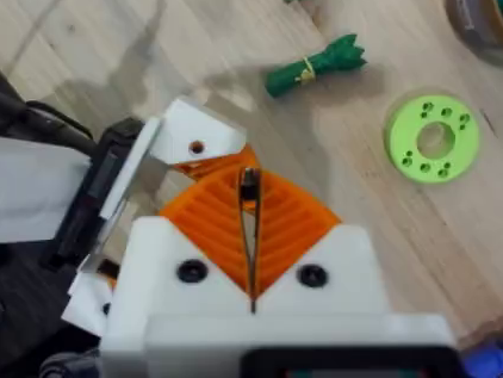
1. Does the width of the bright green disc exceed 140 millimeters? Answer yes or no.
no
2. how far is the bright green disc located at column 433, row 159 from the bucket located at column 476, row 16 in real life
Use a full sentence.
The distance from the bucket located at column 476, row 16 to the bright green disc located at column 433, row 159 is 139 millimeters.
